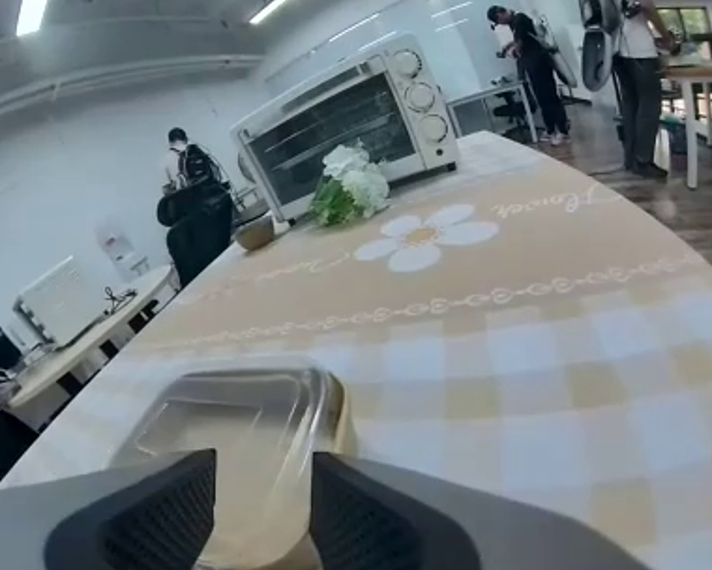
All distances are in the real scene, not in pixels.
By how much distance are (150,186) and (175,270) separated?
2650 mm

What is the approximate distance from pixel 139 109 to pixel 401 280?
4.335m

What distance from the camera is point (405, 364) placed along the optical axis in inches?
7.94

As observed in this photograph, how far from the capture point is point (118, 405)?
0.256 meters

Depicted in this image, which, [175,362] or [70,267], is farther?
[70,267]

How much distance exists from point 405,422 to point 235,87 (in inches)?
230.91

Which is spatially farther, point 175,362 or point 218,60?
point 218,60

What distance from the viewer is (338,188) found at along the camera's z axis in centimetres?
50.5

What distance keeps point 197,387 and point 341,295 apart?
7.31 inches

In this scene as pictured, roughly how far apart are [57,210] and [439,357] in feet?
11.470

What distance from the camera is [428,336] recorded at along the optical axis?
0.220m

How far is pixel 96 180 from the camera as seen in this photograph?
219.3 centimetres

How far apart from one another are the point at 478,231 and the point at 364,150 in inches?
11.49

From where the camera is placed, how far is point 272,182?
62.6cm

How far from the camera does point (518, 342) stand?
0.614 feet

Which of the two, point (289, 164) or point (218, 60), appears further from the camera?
point (218, 60)

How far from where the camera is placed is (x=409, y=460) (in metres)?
0.139

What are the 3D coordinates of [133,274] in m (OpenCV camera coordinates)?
(-2.343, -0.166, 2.421)

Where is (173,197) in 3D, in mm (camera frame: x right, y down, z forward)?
(-764, -406, 1039)

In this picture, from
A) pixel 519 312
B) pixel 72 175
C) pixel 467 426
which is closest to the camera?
pixel 467 426

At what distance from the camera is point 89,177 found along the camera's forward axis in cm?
211.4

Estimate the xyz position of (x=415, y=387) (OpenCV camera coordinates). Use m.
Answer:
(0.040, 0.064, 0.182)

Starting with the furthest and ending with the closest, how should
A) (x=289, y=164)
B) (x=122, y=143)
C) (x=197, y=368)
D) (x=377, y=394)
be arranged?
1. (x=122, y=143)
2. (x=289, y=164)
3. (x=197, y=368)
4. (x=377, y=394)
